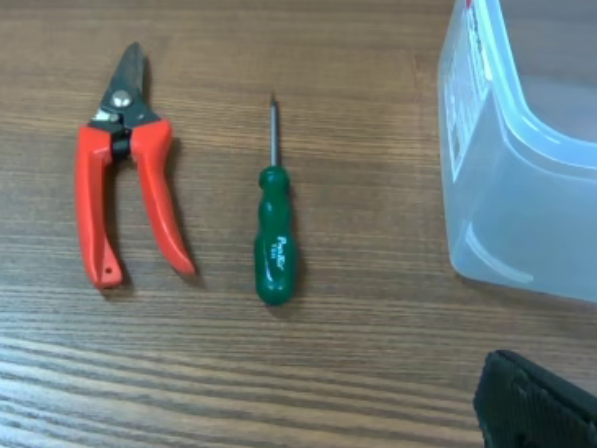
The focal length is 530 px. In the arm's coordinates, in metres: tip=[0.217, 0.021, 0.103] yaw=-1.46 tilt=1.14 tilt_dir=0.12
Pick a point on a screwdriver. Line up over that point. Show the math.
Screwdriver: pixel (275, 242)
Spot straight below the gripper: below the picture
Gap right in the picture: about 0.020 m
Gap up in the picture: about 0.095 m
Picture right, in the arm's axes = (cos(yaw), sin(yaw)) = (cos(-1.46), sin(-1.46)) = (0.111, -0.994)
Picture up, in the arm's axes = (-sin(yaw), cos(yaw)) = (0.994, 0.111)
Move = gap right * picture right + gap up * picture up = 0.020 * (0.111, -0.994) + 0.095 * (0.994, 0.111) = (0.097, -0.009) m
New position = tip + move = (0.217, 0.021) + (0.097, -0.009) = (0.314, 0.012) m
Distance to move = sqrt(0.097^2 + (-0.009)^2) = 0.097 m
Lined up already (within 0.02 m)? 0.097 >= 0.02, so no
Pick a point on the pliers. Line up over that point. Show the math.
Pliers: pixel (126, 131)
Spot straight below the gripper: below the picture
Gap right in the picture: about -0.057 m
Gap up in the picture: about 0.169 m
Picture right, in the arm's axes = (cos(yaw), sin(yaw)) = (cos(-1.46), sin(-1.46)) = (0.111, -0.994)
Picture up, in the arm's axes = (-sin(yaw), cos(yaw)) = (0.994, 0.111)
Move = gap right * picture right + gap up * picture up = -0.057 * (0.111, -0.994) + 0.169 * (0.994, 0.111) = (0.162, 0.075) m
New position = tip + move = (0.217, 0.021) + (0.162, 0.075) = (0.379, 0.096) m
Distance to move = sqrt(0.162^2 + 0.075^2) = 0.179 m
Lined up already (within 0.02 m)? 0.179 >= 0.02, so no
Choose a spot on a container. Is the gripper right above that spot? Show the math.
Container: pixel (596, 69)
Spot straight below the gripper: below the picture
Gap right in the picture: about 0.220 m
Gap up in the picture: about 0.226 m
Picture right, in the arm's axes = (cos(yaw), sin(yaw)) = (cos(-1.46), sin(-1.46)) = (0.111, -0.994)
Picture up, in the arm's axes = (-sin(yaw), cos(yaw)) = (0.994, 0.111)
Move = gap right * picture right + gap up * picture up = 0.220 * (0.111, -0.994) + 0.226 * (0.994, 0.111) = (0.249, -0.194) m
New position = tip + move = (0.217, 0.021) + (0.249, -0.194) = (0.466, -0.173) m
Distance to move = sqrt(0.249^2 + (-0.194)^2) = 0.316 m
Lined up (within 0.02 m)? 0.316 >= 0.02, so no
